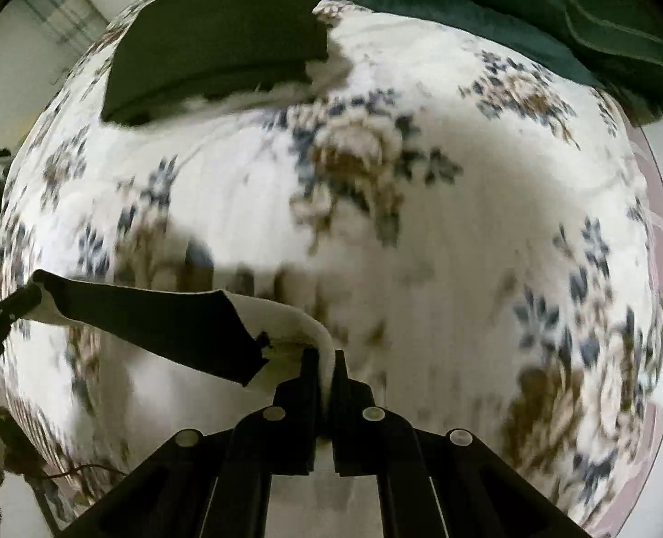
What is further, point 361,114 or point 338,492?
point 361,114

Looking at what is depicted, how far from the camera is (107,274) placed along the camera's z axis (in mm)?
250

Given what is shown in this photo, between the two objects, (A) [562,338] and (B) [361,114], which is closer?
(A) [562,338]

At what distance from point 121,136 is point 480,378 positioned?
1.727 ft

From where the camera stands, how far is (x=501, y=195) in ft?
0.76

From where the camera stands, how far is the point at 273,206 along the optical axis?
25.0 cm

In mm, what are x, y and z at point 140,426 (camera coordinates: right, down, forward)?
(-201, 163, 211)

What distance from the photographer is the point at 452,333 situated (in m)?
0.21

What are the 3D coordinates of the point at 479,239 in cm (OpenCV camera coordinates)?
(13.1, -2.8, 22.6)

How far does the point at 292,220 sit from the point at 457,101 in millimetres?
227

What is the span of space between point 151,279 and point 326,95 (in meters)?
0.27

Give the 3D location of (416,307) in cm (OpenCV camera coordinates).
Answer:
(6.9, 3.1, 22.2)

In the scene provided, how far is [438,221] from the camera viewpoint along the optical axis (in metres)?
0.23

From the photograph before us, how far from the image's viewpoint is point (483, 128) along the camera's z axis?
24.4 cm

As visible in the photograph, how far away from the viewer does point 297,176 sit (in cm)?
25.4

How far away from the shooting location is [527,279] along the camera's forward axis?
0.699 ft

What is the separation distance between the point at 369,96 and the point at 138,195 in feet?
0.93

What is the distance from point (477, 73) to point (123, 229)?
1.543 feet

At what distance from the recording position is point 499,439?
0.614 ft

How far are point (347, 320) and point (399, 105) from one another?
22.5cm
